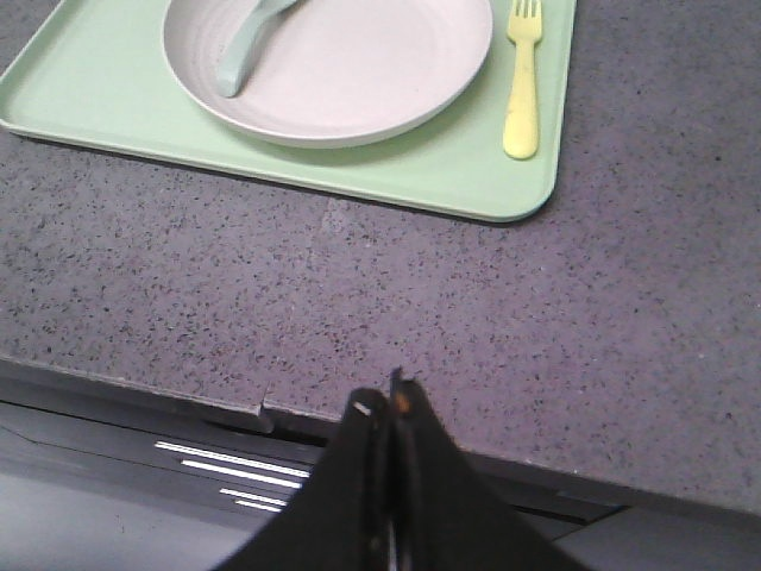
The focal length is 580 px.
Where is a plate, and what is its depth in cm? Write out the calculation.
Pixel: (352, 71)
Opposite edges: (174, 74), (475, 74)
Span in the image = 475 - 174 = 301 px
True span ≈ 19.4 cm
Depth = focal length · true span / span in the image = 580 · 19.4 / 301 = 37.4 cm
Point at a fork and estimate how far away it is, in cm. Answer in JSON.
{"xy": [524, 24], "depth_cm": 43.2}
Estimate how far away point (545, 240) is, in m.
0.34
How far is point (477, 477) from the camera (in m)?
0.08
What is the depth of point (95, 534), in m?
0.97
